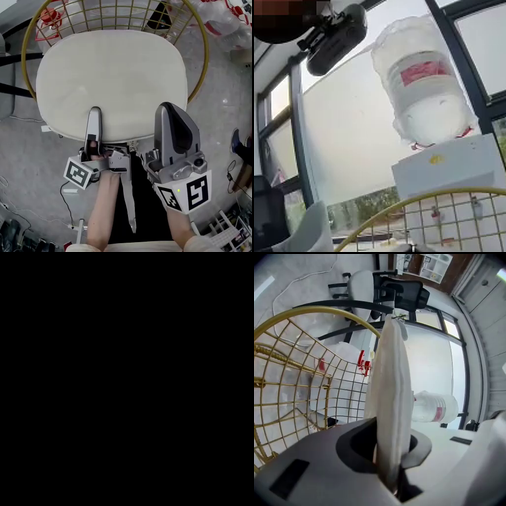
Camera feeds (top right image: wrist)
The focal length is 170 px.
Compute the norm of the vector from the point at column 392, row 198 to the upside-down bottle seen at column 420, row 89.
roughly 3.1 ft
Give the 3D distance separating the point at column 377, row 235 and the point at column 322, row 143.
roughly 3.3 ft
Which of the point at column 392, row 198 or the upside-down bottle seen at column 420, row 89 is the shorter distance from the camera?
the upside-down bottle seen at column 420, row 89
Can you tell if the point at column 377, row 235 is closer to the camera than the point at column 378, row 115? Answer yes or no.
yes
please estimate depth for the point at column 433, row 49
roughly 1.8 ft
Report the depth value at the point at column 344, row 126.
roughly 5.1 ft
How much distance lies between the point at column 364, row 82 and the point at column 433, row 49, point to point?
roughly 3.4 ft
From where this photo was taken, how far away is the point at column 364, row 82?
roughly 5.0 ft
